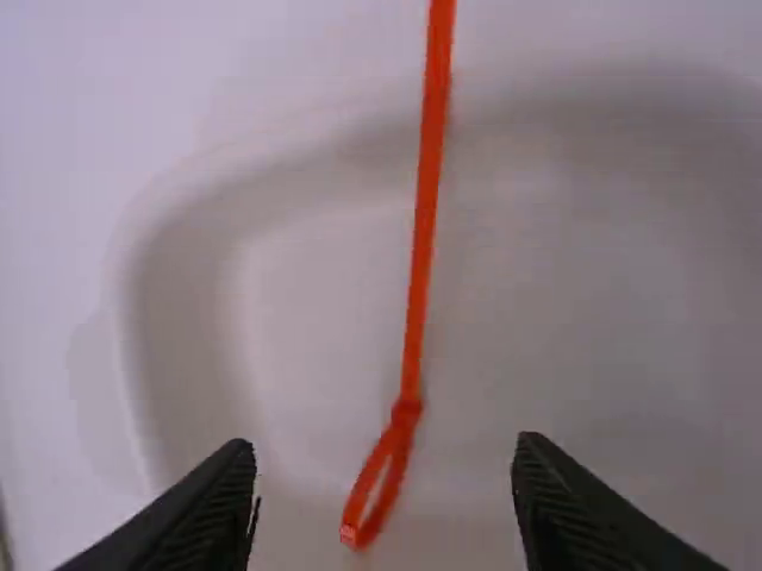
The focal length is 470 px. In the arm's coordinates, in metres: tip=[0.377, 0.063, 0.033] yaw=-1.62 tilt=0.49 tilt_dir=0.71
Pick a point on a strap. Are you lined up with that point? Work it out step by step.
Strap: at (393, 449)
Where the gripper would land: (454, 374)
Gap right in the picture ≈ -0.022 m
Gap up in the picture ≈ -0.029 m
Picture right, in the arm's axes = (cos(yaw), sin(yaw)) = (cos(-1.62), sin(-1.62)) = (-0.049, -0.999)
Picture up, in the arm's axes = (-sin(yaw), cos(yaw)) = (0.999, -0.049)
Move = gap right × picture right + gap up × picture up = -0.022 × (-0.049, -0.999) + (-0.029) × (0.999, -0.049) = (-0.028, 0.023) m
New position = tip + move = (0.377, 0.063) + (-0.028, 0.023) = (0.349, 0.086) m
Distance to move = √((-0.028)² + 0.023²) = 0.036 m
Lined up (within 0.02 m)? 0.036 ≥ 0.02, so no
